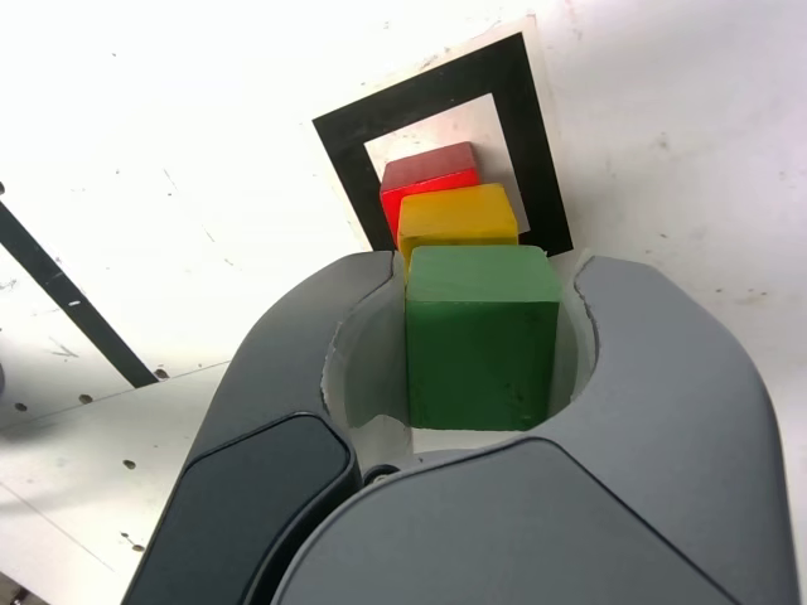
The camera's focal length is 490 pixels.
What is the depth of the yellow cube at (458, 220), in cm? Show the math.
Actual size ≈ 4.0 cm
Edge pixels: (399, 232), (510, 210)
Size in the image = √((510 − 399)² + (232 − 210)²) = 113 px
Distance = focal length × actual size / size in the image = 490 × 4.0 / 113 = 17.3 cm
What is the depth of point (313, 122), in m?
0.225
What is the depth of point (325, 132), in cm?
22.7
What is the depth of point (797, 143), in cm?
21.9
